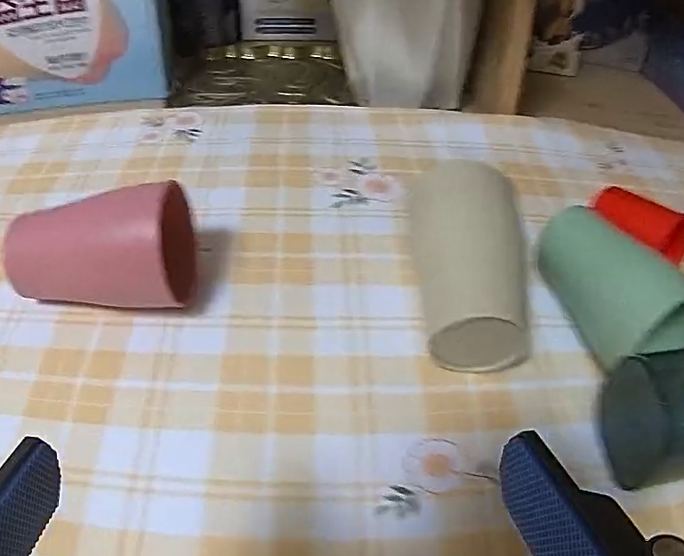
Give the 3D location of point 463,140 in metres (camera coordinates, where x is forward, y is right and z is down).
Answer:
(0.476, 0.112, -0.123)

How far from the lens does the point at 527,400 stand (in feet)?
0.911

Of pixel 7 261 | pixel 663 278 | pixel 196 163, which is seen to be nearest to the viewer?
pixel 663 278

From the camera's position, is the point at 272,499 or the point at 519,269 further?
the point at 519,269

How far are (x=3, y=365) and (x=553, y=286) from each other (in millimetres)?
332

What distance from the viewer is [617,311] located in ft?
0.856

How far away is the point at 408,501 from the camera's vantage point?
234mm

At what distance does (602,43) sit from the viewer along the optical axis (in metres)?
0.722

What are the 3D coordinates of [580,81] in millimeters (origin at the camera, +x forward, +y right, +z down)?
(685, 342, -272)

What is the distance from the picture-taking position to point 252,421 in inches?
10.22

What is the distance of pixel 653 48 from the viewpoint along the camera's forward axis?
2.331 feet

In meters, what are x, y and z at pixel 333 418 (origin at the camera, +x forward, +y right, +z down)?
(0.264, -0.004, 0.069)

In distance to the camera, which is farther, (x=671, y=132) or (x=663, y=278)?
(x=671, y=132)

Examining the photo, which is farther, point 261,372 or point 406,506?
point 261,372

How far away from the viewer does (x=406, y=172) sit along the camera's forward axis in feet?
1.409

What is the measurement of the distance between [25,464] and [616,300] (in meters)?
0.271

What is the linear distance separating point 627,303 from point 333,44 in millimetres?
568

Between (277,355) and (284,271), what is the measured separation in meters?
0.066

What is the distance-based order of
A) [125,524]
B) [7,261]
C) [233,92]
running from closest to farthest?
[125,524], [7,261], [233,92]

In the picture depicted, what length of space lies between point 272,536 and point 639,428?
17.3 cm

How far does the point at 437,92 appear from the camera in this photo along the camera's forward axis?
1.733ft

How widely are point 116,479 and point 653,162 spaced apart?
0.543 metres

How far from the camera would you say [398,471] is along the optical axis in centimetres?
24.5
